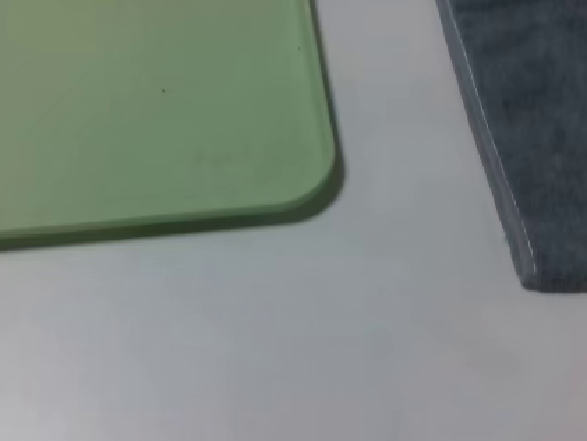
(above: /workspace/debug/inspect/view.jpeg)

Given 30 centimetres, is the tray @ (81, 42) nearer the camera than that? no
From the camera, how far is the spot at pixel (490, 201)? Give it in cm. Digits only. 41.9
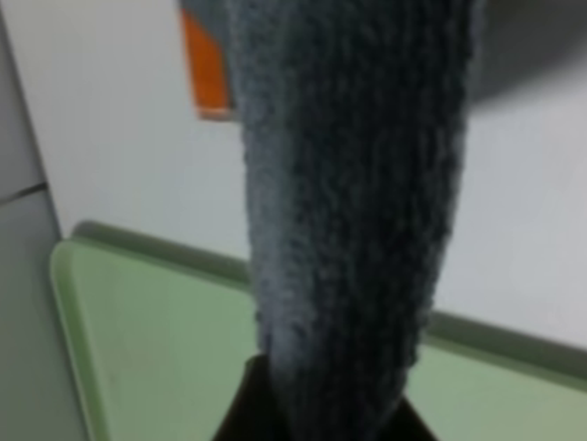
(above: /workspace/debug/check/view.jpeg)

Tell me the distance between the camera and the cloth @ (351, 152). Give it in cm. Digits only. 8.9
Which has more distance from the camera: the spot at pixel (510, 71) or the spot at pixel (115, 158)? spot at pixel (115, 158)
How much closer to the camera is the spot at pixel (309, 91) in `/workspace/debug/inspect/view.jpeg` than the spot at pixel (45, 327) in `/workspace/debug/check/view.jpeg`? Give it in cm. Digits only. 8.3
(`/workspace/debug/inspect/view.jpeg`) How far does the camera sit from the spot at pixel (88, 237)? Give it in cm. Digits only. 40.3
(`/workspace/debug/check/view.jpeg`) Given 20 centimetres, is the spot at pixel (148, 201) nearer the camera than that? no
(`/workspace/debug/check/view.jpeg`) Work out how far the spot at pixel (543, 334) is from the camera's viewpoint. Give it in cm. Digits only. 30.6
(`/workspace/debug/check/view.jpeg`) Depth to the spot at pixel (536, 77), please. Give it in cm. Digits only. 26.9
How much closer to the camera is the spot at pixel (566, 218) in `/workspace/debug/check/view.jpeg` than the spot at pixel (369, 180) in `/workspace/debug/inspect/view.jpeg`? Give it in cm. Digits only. 14.1
